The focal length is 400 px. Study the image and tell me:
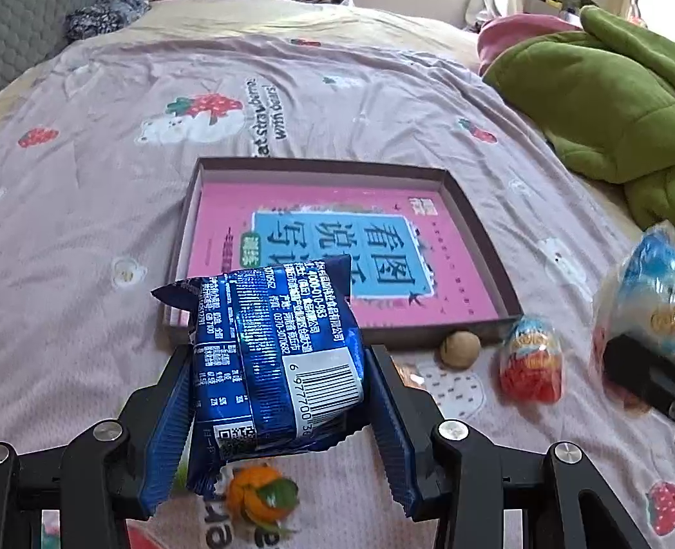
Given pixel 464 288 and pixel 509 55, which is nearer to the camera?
pixel 464 288

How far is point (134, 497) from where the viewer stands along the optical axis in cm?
5.9

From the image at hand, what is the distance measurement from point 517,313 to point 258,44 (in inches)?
29.26

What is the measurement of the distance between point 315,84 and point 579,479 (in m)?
0.69

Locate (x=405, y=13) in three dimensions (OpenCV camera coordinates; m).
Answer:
(0.544, -1.823, 2.363)

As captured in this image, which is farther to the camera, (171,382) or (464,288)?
(464,288)

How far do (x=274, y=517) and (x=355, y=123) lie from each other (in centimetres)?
52.6

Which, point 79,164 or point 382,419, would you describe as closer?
point 382,419

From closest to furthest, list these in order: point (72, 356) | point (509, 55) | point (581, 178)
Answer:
point (72, 356) → point (581, 178) → point (509, 55)

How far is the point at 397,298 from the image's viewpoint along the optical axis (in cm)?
35.6

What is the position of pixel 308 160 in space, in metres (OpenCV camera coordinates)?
(-0.031, -0.128, 0.436)

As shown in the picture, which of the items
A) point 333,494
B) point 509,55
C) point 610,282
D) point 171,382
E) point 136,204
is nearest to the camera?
point 171,382

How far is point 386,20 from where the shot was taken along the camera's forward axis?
1238 millimetres

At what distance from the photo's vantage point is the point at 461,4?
2.35m

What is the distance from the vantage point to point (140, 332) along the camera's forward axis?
0.916ft

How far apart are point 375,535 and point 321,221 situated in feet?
0.98

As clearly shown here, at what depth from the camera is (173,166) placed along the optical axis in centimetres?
43.1

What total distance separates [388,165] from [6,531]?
46.6 centimetres

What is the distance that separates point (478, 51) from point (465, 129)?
425 mm

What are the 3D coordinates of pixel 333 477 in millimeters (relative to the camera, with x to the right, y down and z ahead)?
(1, 132, 235)

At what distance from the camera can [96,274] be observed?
30.5 cm

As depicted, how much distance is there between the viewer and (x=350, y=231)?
0.41 metres

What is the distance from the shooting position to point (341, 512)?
21.8 centimetres
